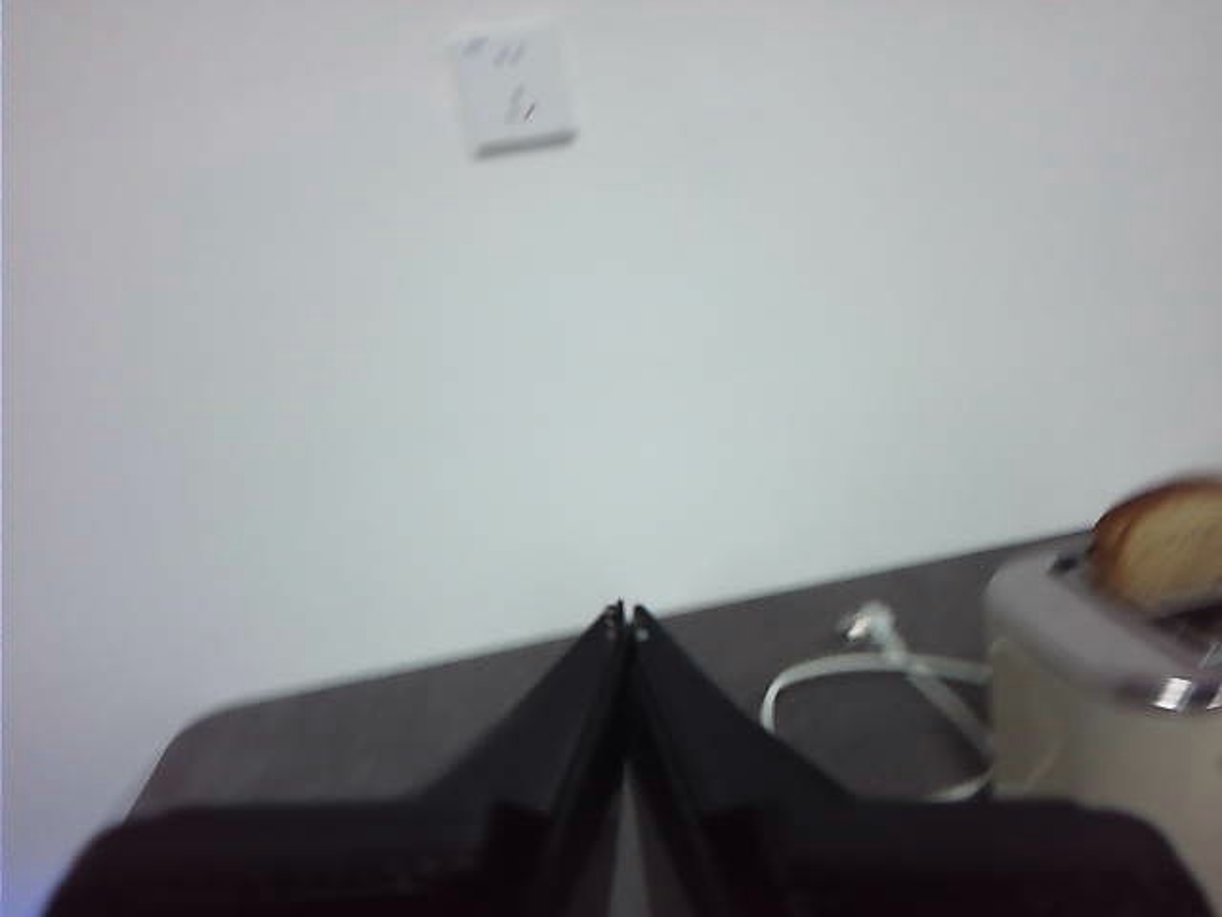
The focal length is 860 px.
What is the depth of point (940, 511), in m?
0.897
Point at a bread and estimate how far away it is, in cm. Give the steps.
Pixel: (1156, 549)
Edges: (1156, 488), (1156, 610)
Span in the image = 610 - 488 = 122 px
Actual span ~ 6.8 cm
Distance = focal length * actual span / span in the image = 860 * 6.8 / 122 = 47.9 cm
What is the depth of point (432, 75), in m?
0.702
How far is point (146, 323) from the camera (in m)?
0.716
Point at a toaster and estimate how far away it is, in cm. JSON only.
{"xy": [1104, 692], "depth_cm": 39.9}
